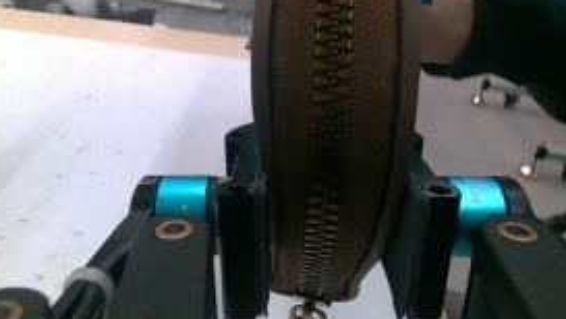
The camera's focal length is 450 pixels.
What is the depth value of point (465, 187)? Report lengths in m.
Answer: 0.087m.
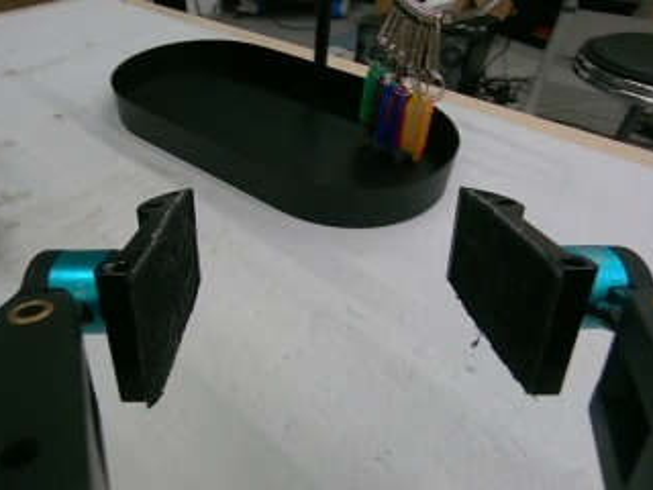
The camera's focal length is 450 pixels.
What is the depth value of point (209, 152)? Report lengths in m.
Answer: 0.294m.
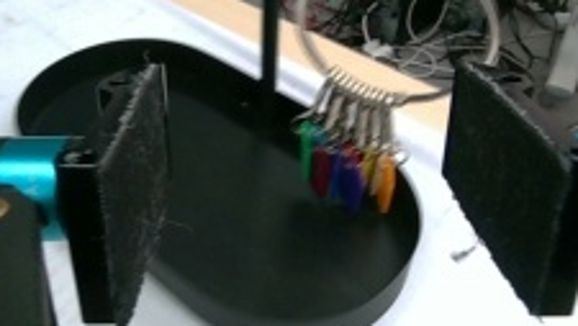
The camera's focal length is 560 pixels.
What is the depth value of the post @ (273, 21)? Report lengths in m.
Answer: 0.344m.
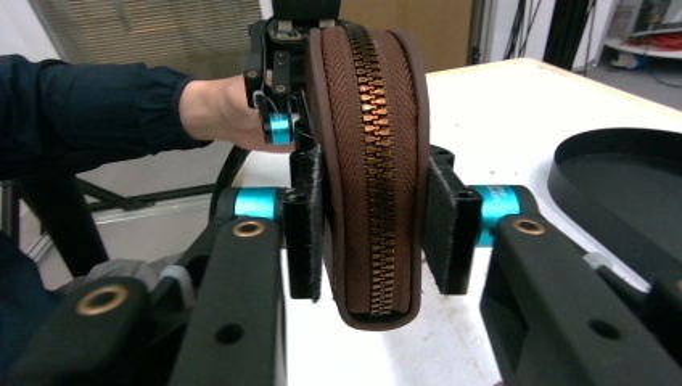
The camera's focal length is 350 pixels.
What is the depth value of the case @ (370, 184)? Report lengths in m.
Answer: 0.095m.
